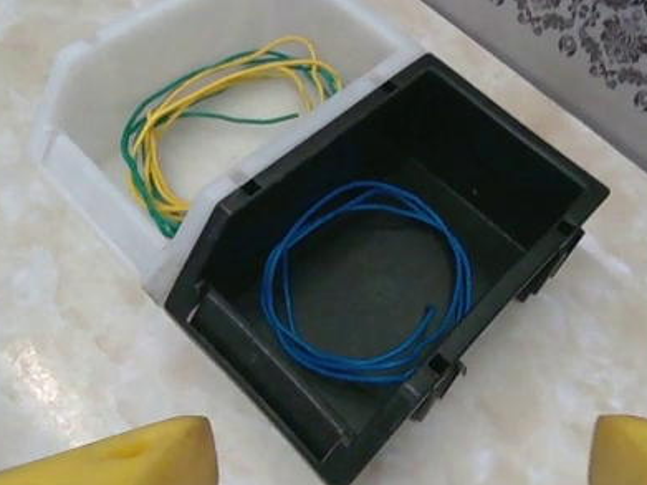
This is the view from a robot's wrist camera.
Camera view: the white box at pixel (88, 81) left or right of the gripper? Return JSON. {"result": "left"}
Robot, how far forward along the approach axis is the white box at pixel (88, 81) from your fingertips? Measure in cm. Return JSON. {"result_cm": 25.9}
